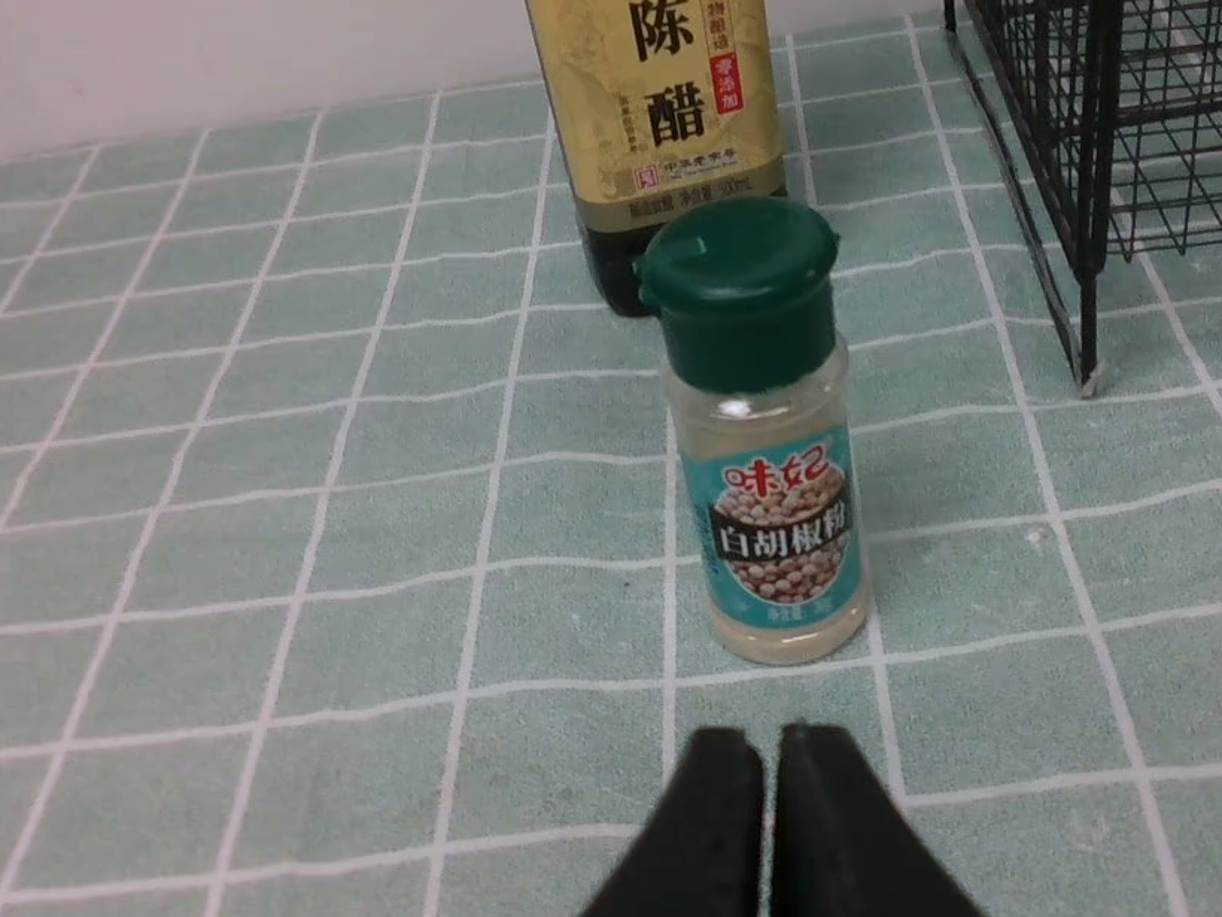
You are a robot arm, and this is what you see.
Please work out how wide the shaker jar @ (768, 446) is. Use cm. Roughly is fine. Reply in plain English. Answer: The span of the shaker jar @ (768, 446) from edge to edge is 4 cm.
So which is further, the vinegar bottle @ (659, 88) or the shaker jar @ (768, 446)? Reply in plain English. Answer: From the camera's viewpoint, the farther of the vinegar bottle @ (659, 88) and the shaker jar @ (768, 446) is the vinegar bottle.
